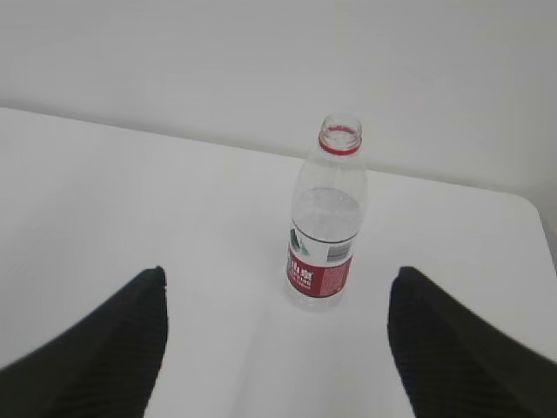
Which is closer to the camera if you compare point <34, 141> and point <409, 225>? point <409, 225>
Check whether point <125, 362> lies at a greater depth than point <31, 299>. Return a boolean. false
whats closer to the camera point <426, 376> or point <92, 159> point <426, 376>
